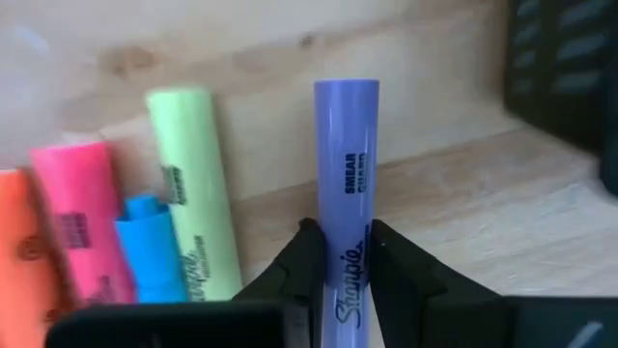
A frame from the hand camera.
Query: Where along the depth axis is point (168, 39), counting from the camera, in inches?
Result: 3.8
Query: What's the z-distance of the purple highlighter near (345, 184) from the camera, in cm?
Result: 8.2
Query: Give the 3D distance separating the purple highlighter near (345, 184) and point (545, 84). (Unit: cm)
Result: 5.6
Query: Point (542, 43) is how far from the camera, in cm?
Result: 7.8
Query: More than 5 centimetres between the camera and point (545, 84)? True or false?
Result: true
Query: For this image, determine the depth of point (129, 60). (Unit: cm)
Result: 9.8
